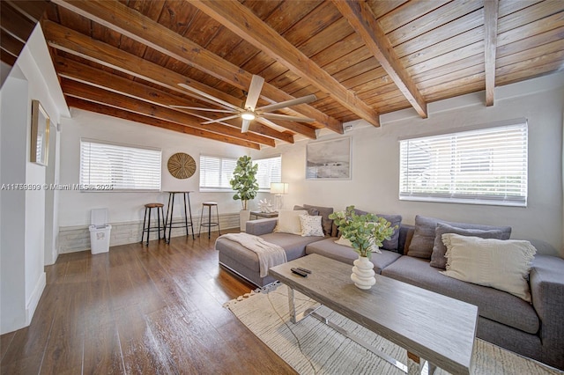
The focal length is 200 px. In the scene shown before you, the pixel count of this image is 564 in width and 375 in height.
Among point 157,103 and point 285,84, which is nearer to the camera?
point 285,84

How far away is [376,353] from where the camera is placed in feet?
4.91

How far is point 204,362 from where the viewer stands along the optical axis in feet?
4.78

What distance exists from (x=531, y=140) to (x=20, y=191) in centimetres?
506

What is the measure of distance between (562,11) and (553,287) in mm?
1944

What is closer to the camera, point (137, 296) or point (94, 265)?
point (137, 296)

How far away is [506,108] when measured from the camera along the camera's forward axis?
2.38m

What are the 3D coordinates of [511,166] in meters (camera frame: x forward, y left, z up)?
(2.36, -2.67, 0.24)

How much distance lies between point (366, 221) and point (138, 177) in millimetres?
4624

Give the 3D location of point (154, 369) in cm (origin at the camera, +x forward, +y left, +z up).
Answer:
(140, 88, -126)

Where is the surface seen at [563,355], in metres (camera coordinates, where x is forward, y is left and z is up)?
(1.39, -1.93, -1.15)

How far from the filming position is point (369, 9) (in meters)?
1.45

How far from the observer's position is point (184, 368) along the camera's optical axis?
55.4 inches

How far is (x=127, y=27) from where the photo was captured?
5.15ft

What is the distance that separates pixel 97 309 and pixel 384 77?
3892mm

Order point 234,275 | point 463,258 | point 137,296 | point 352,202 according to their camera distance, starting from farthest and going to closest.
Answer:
point 352,202 → point 234,275 → point 137,296 → point 463,258

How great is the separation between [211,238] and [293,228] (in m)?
2.26

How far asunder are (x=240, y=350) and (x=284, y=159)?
4.07 meters

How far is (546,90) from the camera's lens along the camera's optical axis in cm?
215

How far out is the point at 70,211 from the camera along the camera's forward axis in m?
3.61

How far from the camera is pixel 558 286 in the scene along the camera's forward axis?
1.41 m

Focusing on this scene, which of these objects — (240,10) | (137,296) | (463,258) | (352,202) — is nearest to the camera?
(240,10)

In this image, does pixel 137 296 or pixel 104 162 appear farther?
pixel 104 162
